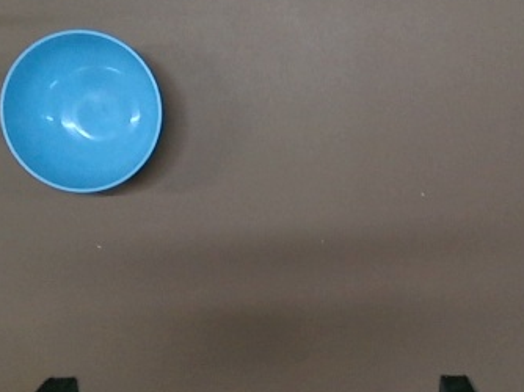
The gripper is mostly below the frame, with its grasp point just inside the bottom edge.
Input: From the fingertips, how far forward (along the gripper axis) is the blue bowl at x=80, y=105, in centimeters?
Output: The blue bowl at x=80, y=105 is 38.0 cm ahead.
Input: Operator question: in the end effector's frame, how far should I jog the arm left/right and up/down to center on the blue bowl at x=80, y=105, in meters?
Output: Move the gripper 0.184 m left and 0.077 m up.
